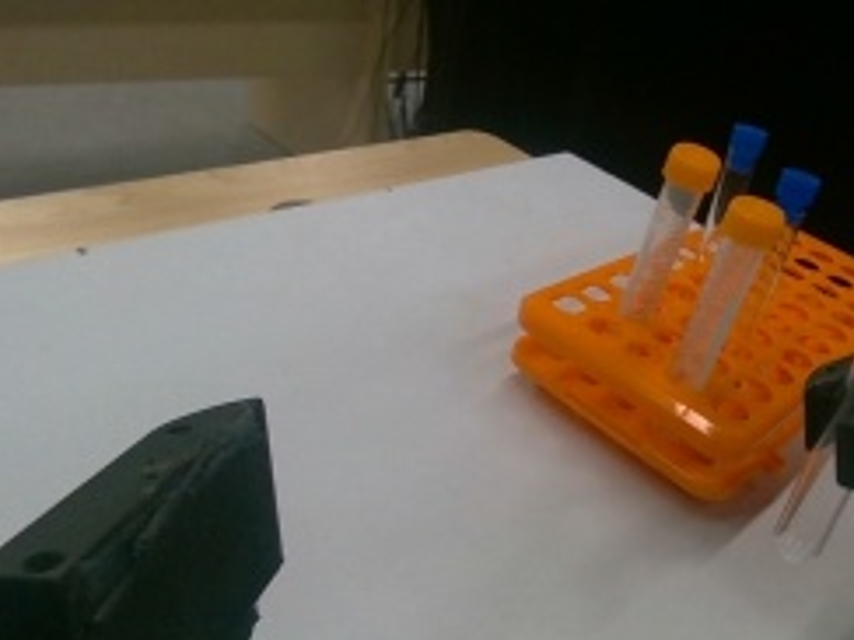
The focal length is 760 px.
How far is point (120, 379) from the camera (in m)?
0.315
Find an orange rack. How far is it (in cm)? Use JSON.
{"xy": [708, 435], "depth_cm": 30.4}
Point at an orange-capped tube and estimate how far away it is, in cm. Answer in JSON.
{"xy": [694, 166], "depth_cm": 29.8}
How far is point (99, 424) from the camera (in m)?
0.294
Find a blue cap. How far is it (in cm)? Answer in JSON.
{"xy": [747, 145], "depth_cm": 36.1}
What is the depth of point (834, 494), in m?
0.210
